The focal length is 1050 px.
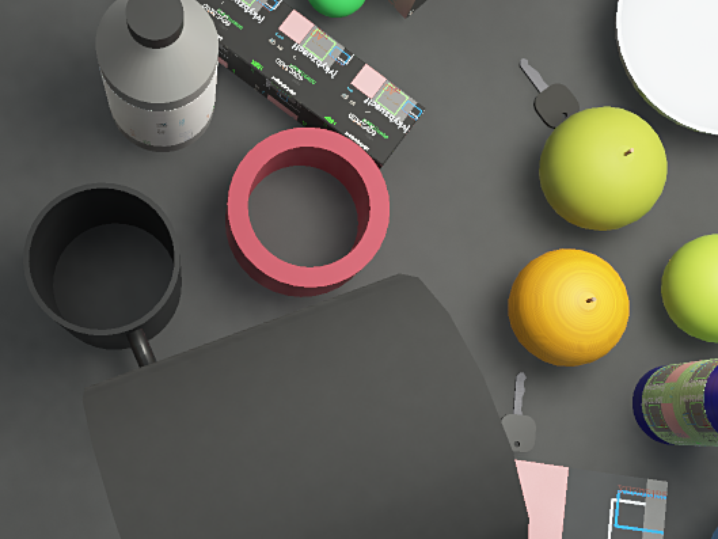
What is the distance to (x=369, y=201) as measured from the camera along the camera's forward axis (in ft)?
2.130

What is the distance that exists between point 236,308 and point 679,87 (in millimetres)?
345

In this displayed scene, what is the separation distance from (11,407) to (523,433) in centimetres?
32.8

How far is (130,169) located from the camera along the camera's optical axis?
67.7 centimetres

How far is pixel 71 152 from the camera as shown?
0.672 metres

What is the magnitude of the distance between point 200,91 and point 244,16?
0.321ft

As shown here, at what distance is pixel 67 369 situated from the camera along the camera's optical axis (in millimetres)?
651

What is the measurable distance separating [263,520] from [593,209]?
468mm

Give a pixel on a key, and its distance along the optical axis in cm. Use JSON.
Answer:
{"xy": [550, 98], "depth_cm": 72.7}

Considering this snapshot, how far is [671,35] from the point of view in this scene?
747 mm

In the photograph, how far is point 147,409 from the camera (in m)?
0.249

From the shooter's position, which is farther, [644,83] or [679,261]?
[644,83]

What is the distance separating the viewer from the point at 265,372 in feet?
0.829

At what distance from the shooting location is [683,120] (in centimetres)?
69.7

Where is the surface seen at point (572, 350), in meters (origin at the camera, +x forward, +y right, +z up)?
(0.647, 0.130, -0.050)

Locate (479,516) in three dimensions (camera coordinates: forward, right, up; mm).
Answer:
(250, 29, -59)
